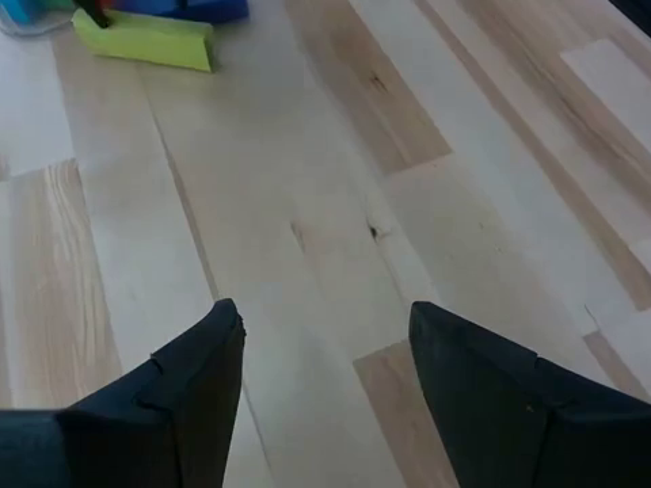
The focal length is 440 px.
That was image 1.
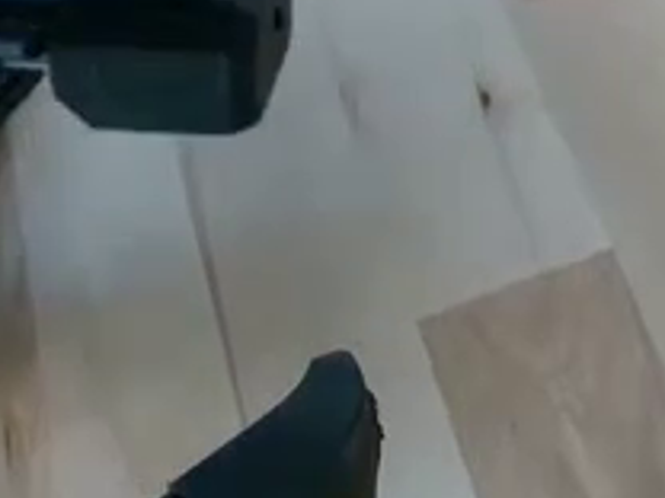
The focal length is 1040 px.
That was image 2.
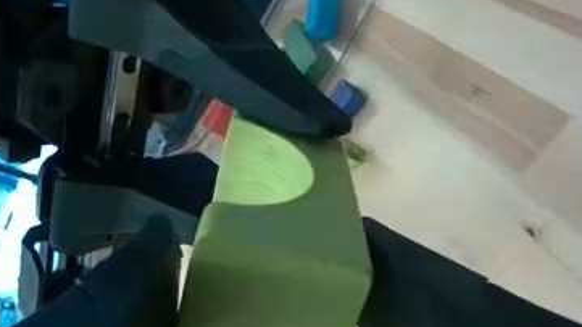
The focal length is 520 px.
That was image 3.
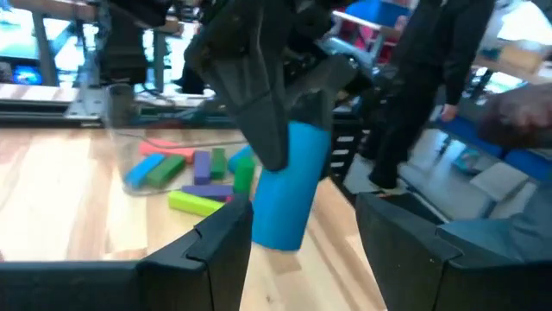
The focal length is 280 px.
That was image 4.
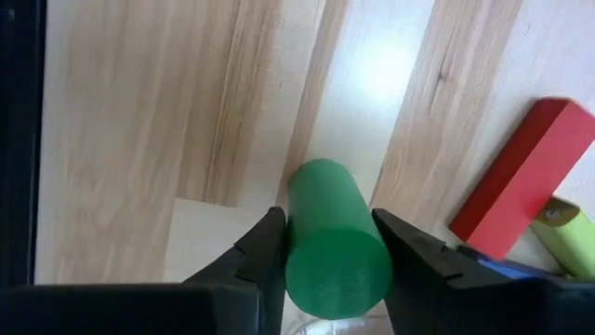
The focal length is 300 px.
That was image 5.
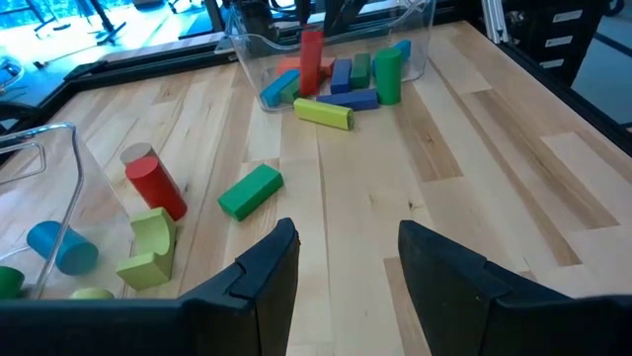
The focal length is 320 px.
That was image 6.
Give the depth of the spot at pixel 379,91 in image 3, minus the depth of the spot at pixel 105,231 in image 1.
19.8 centimeters

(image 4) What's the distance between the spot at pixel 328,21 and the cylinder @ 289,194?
11.5 centimeters

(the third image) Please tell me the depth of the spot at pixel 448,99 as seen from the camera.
34.2 centimeters

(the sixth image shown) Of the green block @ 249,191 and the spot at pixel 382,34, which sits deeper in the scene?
the spot at pixel 382,34

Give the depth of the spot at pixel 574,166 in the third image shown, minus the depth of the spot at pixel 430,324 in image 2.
4.3 centimeters

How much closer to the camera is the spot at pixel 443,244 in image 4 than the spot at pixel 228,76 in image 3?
6.3 centimeters

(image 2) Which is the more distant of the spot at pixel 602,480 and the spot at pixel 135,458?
the spot at pixel 135,458

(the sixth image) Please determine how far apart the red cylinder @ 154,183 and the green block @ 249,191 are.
8.3 centimeters

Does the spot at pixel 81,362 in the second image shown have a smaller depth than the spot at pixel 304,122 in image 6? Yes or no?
yes

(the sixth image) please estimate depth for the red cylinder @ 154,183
28.3 centimeters

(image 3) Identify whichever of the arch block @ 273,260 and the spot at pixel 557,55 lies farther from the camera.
the spot at pixel 557,55

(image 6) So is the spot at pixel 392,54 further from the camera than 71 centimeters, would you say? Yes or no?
no

